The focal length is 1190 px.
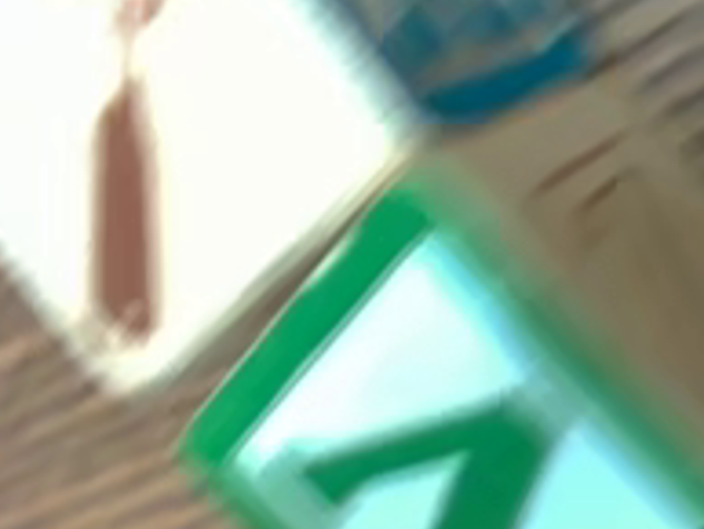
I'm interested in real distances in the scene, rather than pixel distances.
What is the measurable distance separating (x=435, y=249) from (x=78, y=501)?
8.4 cm

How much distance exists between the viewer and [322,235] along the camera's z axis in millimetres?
73

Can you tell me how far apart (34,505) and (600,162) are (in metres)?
0.090

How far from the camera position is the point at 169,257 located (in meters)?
0.079

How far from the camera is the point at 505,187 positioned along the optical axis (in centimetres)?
7.0

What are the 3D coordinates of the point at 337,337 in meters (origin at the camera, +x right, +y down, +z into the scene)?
(-0.001, 0.004, 0.074)

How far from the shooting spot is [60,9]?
0.078m

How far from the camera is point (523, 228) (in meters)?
0.068

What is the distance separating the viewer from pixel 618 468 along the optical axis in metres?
0.066

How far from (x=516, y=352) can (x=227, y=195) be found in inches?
0.81

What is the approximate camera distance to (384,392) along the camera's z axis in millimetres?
73

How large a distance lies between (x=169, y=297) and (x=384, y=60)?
2.2 centimetres

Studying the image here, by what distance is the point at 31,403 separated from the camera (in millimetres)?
139

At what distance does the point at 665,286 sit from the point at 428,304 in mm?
16

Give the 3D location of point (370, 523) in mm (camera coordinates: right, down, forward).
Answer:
(1, 17, 76)

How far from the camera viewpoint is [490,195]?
0.224 ft

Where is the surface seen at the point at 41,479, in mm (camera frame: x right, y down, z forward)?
(-34, 24, 142)
